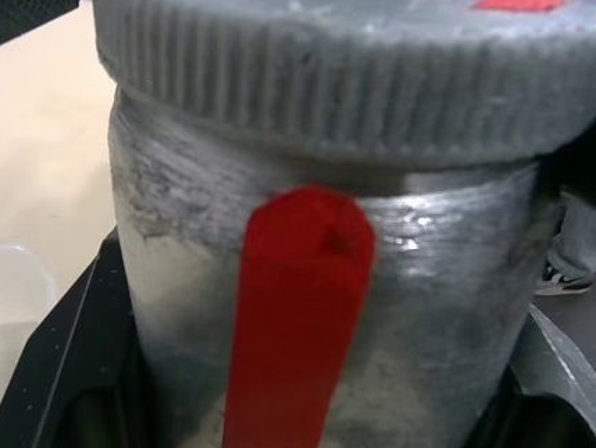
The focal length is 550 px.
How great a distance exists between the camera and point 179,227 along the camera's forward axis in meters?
0.055

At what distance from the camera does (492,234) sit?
5.7 centimetres

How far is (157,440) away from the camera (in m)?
0.068

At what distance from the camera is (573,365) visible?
0.222 feet

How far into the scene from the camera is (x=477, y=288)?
0.058 meters

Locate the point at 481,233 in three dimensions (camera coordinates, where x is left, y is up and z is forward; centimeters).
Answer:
(-1.8, -0.1, 5.6)

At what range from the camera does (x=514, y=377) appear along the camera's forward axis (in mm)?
65

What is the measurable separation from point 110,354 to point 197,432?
13 mm

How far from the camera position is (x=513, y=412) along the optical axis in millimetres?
64

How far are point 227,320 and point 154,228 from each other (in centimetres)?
1.2

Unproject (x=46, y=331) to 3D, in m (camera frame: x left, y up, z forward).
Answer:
(0.030, -0.013, 0.064)

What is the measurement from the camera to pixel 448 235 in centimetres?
5.5

